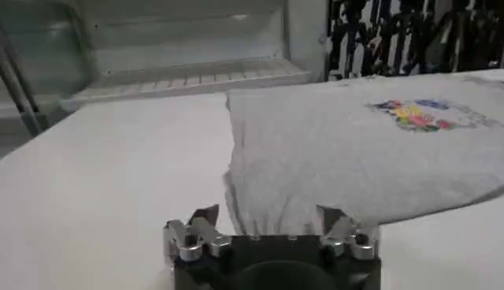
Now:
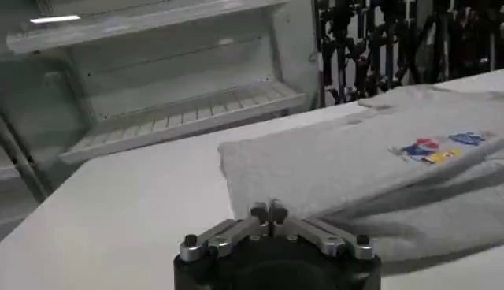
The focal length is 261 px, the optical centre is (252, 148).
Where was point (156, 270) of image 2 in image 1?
[141, 194]
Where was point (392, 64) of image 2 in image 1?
[401, 56]
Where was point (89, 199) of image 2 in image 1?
[86, 135]
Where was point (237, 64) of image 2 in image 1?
[246, 36]
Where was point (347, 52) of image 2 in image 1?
[358, 36]
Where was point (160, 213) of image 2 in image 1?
[151, 152]
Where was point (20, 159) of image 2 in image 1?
[21, 98]
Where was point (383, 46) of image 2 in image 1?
[395, 36]
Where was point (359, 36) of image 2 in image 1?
[371, 21]
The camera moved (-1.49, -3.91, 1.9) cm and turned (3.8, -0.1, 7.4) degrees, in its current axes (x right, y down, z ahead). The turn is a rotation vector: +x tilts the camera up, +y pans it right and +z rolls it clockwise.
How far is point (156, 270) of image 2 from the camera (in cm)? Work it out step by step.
Same point in image 1: (141, 194)
Lens distortion: small
Without the rotation = (141, 194) rotated by (-3.8, 0.1, -7.4) degrees = (148, 226)
Shift in y = 226 - 270 = -44 px
Pixels from centre = 226 - 148 = 78 px
Depth = (focal length × move down - pixels from centre × move ahead) / shift = (261 × (-3.91) - 78 × 1.9) / (-44) = (-1020.51 - 148.2) / (-44) = -1168.71 / (-44) = 26.6 cm
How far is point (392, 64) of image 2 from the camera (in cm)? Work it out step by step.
Same point in image 1: (401, 56)
Lens distortion: small
Without the rotation = (401, 56) rotated by (-3.8, 0.1, -7.4) degrees = (386, 57)
Shift in y = 57 - 64 = -7 px, too small to triangulate
Depth by eye ≈ 122.5 cm
